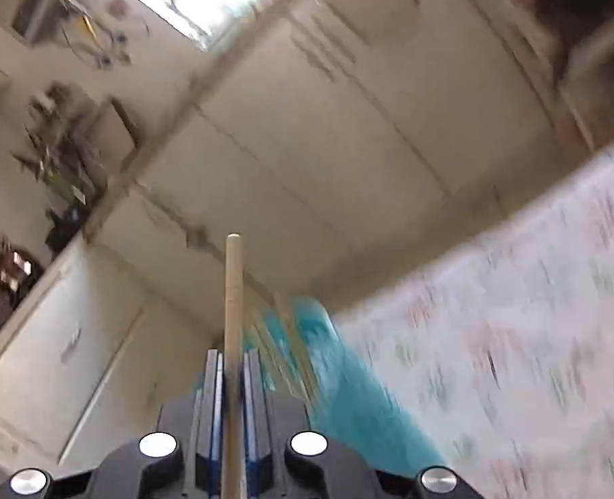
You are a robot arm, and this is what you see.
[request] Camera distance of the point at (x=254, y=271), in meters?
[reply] 1.405
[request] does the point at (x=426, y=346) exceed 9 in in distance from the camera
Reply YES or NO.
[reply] YES.
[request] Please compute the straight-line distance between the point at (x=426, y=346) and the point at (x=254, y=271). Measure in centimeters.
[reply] 108.4
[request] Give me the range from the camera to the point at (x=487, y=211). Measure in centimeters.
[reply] 107.8
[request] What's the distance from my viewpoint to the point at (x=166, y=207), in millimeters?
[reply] 1288
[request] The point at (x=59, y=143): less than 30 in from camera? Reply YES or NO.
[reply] NO.
